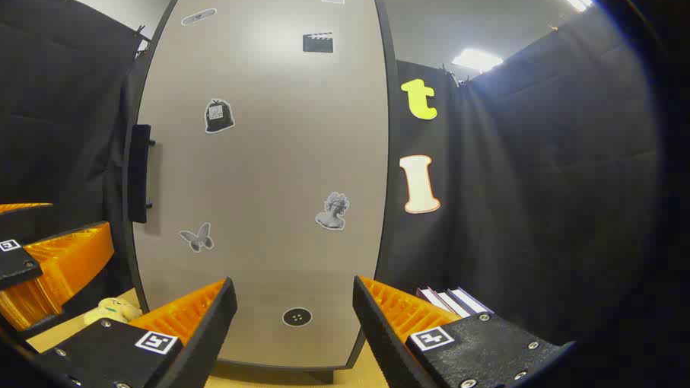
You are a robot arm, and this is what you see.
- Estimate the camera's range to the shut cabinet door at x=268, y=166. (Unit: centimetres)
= 28.7
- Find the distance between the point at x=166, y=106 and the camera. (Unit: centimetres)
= 24.9
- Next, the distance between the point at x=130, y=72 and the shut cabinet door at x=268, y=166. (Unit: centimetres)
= 133.2
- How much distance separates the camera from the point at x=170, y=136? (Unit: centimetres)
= 25.7
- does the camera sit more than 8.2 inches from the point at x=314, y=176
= yes
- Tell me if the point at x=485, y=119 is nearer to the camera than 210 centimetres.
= yes
